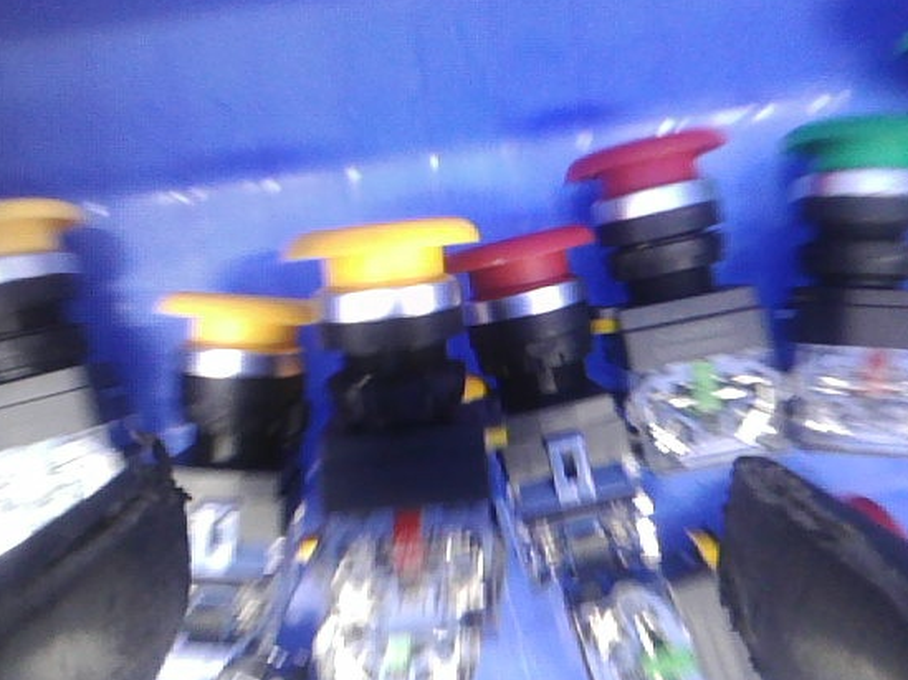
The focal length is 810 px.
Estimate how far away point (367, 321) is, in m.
0.140
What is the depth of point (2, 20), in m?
0.192
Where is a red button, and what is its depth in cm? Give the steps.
Position in the image: (650, 162)
Edges: (570, 181), (715, 148)
Size in pixels = √((715 − 570)² + (181 − 148)²) = 149 px
Physical size ≈ 3.0 cm
Depth = focal length × physical size / size in pixels = 810 × 3.0 / 149 = 16.3 cm
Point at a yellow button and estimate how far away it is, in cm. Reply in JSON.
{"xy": [19, 225], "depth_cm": 17.3}
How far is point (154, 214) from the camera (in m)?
0.199
